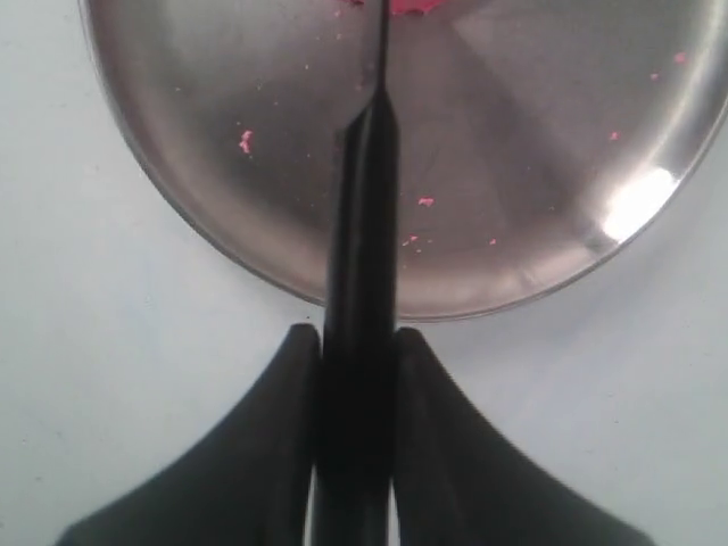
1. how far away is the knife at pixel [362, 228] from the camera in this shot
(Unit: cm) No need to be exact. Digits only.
11
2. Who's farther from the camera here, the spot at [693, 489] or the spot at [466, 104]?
spot at [693, 489]
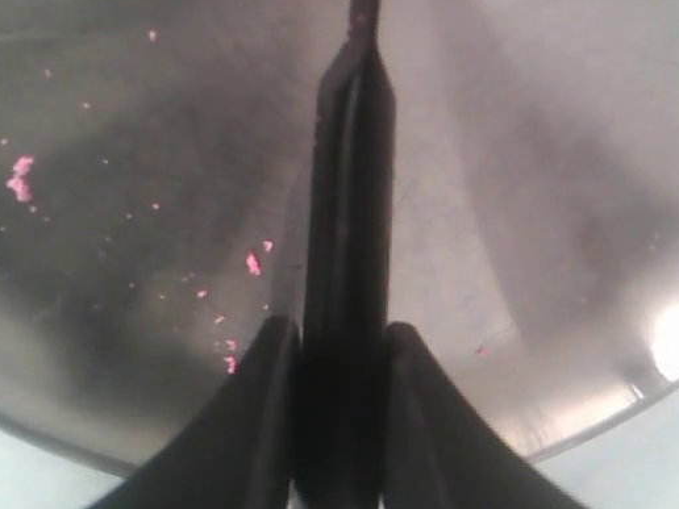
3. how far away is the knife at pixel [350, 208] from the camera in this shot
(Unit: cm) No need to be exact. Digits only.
11
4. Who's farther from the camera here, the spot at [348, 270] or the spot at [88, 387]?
spot at [88, 387]
